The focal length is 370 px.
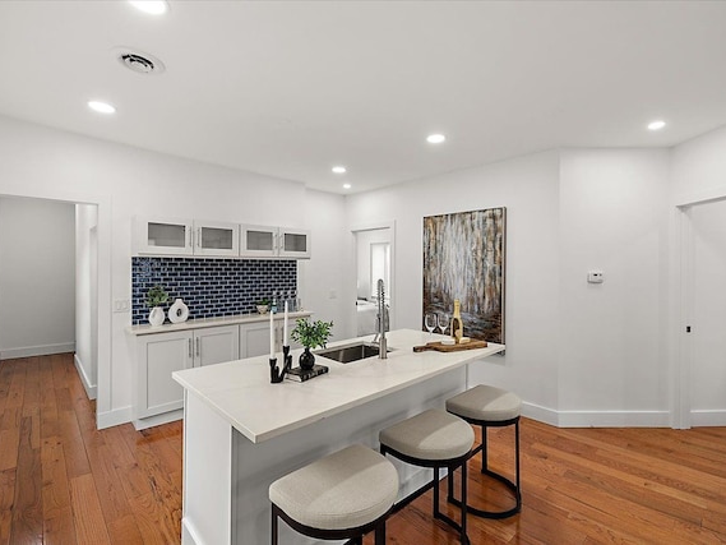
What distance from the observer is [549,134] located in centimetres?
306

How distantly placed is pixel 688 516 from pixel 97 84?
175 inches

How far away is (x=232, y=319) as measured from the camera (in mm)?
4021

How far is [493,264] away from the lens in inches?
150

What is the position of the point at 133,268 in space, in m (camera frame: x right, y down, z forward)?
(-2.19, -0.04, 3.59)

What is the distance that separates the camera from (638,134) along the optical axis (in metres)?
3.02

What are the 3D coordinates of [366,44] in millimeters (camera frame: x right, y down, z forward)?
(23, -1159, 1871)

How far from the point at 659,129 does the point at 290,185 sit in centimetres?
379

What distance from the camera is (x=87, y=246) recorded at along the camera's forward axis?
168 inches

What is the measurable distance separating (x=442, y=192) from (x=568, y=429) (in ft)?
9.08

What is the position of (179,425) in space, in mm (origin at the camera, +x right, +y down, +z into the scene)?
(-1712, 1432, 3496)

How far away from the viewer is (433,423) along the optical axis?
6.42 ft

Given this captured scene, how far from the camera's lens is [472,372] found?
407 centimetres

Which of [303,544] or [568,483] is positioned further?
[568,483]

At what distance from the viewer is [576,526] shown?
2065 millimetres

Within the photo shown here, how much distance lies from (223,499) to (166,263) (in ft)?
9.33

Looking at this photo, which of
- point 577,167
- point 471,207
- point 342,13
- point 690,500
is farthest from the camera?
point 471,207

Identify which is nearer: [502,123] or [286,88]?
[286,88]

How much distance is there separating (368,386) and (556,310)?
8.12 feet

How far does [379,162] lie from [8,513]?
12.5ft

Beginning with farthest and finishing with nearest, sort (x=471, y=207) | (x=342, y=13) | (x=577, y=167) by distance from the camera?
(x=471, y=207) → (x=577, y=167) → (x=342, y=13)

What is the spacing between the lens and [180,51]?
6.43 ft
